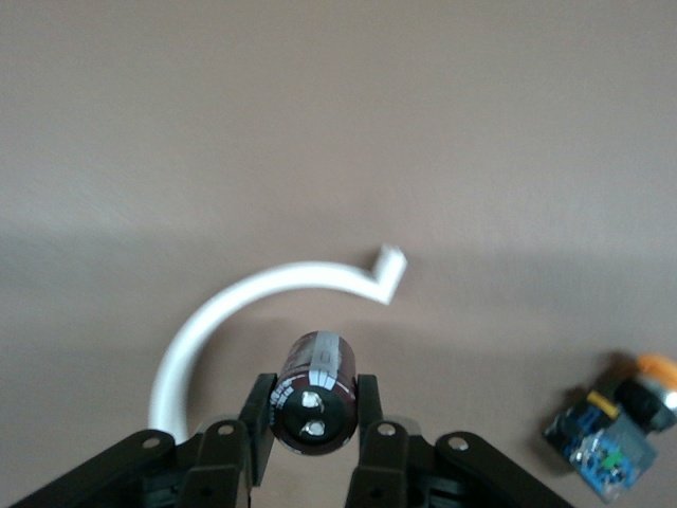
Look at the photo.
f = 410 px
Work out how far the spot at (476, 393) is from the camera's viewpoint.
23.5 centimetres
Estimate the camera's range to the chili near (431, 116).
I don't see the chili anywhere in the frame.
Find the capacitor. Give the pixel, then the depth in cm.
(313, 392), 13.3 centimetres
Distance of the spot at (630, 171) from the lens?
23.9 centimetres
